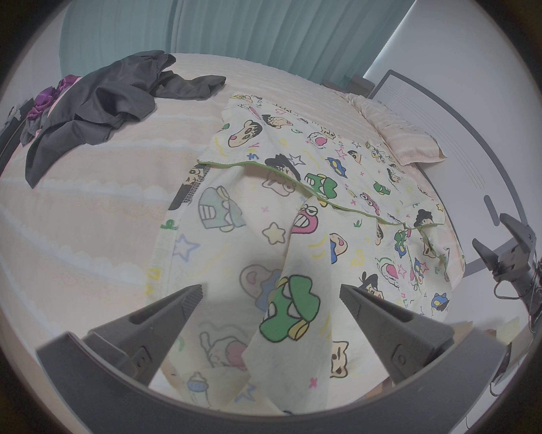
In this image, the depth of the spot at pixel x=180, y=183 is roughly 0.13 m.
The range from the camera to the spot at pixel x=351, y=228 is 0.17 m.
The distance between the lens and the spot at pixel x=314, y=297 is 0.10 m.
The camera sees the spot at pixel x=292, y=147 at a depth of 0.22 m.
